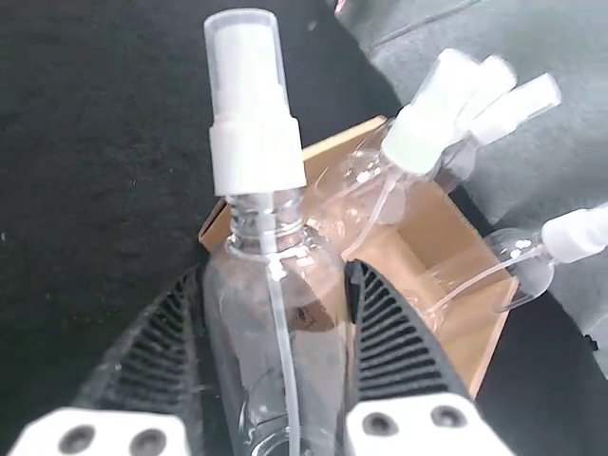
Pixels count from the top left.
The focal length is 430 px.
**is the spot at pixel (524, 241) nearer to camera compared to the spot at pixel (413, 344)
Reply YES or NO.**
NO

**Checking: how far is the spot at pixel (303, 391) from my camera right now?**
12.3 cm

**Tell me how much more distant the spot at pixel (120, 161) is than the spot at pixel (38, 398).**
7.3 cm

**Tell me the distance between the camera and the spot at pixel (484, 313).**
27.2 cm

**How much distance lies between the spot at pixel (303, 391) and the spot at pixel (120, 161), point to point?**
17.2 cm

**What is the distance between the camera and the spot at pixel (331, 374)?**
12.4 cm

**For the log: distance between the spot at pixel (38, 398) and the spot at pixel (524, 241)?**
23.6 cm

